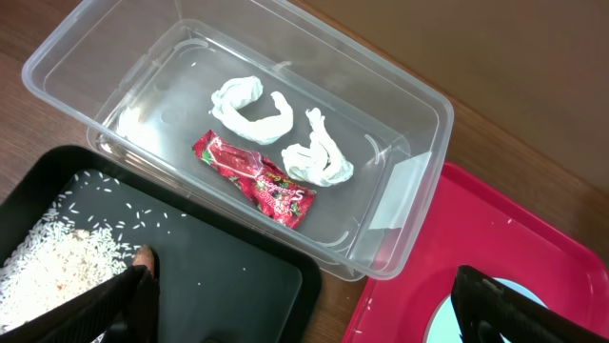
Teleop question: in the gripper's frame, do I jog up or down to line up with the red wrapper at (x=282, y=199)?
down
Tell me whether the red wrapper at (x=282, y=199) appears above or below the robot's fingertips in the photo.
above
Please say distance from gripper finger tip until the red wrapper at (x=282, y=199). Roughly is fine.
approx 23 centimeters
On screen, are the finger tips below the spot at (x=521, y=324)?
no
